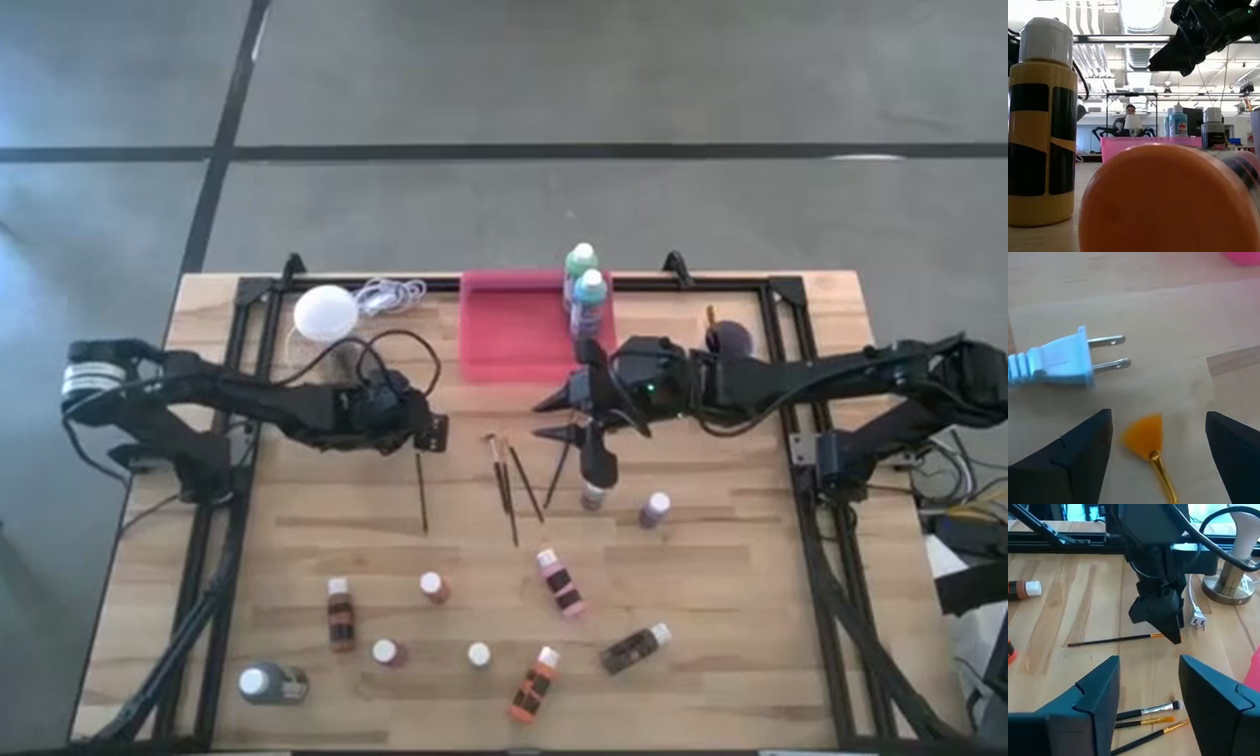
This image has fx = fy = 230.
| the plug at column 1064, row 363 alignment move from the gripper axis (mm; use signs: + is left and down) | [38, -32] |
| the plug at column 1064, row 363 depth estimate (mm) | 84 |
